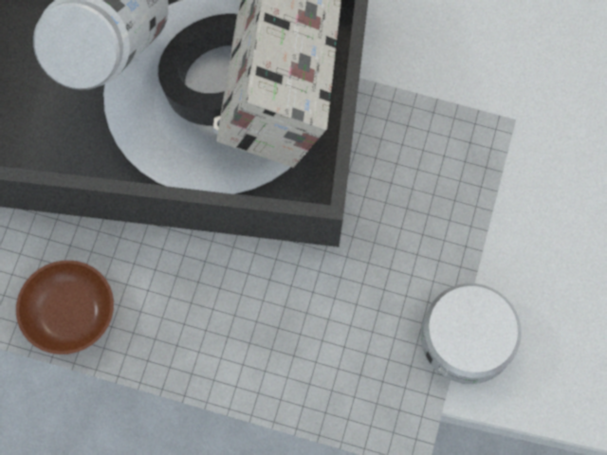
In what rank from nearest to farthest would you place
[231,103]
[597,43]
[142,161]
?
[231,103], [142,161], [597,43]

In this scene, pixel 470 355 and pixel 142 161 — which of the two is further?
pixel 142 161

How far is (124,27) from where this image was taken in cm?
96.2

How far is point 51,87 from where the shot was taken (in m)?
1.116

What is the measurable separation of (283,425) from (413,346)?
13.6cm

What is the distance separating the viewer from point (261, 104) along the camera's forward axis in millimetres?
944

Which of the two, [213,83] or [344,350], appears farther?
[213,83]

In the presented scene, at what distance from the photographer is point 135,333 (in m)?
1.041

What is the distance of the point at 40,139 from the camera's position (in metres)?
1.098

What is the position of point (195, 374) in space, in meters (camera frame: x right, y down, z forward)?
(-0.095, 0.130, 1.030)

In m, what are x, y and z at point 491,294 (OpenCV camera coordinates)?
(0.165, 0.059, 1.022)

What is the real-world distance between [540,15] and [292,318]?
0.395 metres

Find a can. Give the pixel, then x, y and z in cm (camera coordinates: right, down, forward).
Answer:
(470, 333), at (14.5, 9.2, 101.0)

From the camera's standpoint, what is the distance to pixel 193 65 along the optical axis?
1.122m

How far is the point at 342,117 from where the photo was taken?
103.2 cm

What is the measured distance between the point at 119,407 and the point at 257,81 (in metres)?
0.978

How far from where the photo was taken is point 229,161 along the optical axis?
108.8cm

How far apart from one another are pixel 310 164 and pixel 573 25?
302 millimetres

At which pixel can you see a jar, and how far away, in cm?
(95, 38), 95.0 cm
